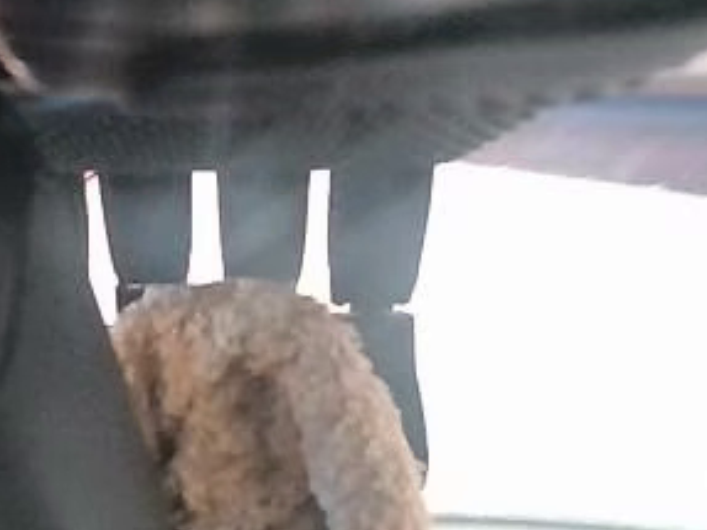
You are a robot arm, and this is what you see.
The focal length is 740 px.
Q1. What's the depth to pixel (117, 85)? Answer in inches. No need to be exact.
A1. ~2in.

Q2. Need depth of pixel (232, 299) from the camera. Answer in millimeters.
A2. ~83mm.

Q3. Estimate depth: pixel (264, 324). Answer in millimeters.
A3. ~82mm.

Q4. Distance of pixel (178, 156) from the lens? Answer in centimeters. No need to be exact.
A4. ~7cm.

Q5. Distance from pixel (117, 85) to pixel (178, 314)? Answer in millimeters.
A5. ~31mm.

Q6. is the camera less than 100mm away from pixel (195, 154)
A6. Yes.

